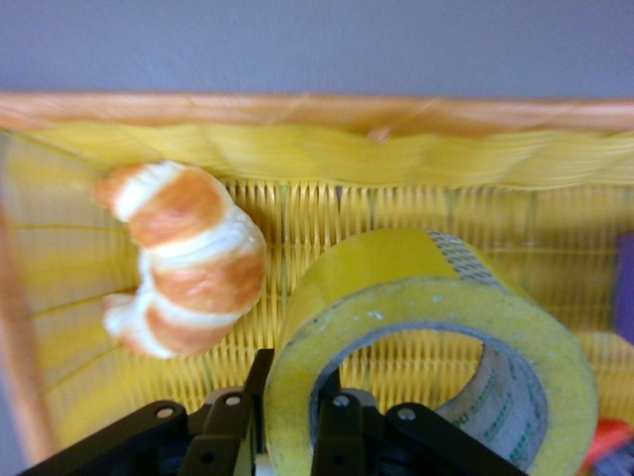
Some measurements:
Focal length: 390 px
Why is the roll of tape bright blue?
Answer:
The roll of tape isn't blue; it's yellow.
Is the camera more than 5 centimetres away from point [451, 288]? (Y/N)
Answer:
Y.
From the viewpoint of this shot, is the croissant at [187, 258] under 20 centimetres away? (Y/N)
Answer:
Y.
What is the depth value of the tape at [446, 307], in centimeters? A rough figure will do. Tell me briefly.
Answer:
About 11 centimetres from the camera.
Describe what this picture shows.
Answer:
A black gripper reaches into a yellow woven basket holding a croissant, a roll of yellow tape and parts of a few other objects at the right edge.
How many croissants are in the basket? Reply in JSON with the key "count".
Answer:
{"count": 1}
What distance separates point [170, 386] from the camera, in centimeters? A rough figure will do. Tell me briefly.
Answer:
Somewhere near 23 centimetres.
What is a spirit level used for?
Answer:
It is used to check whether a surface is perfectly horizontal or vertical.
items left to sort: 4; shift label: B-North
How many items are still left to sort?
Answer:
4 items
